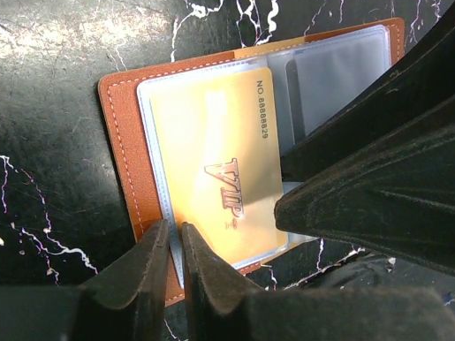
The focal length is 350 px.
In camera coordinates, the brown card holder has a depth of 5.1 inches.
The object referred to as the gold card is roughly 3.3 inches long.
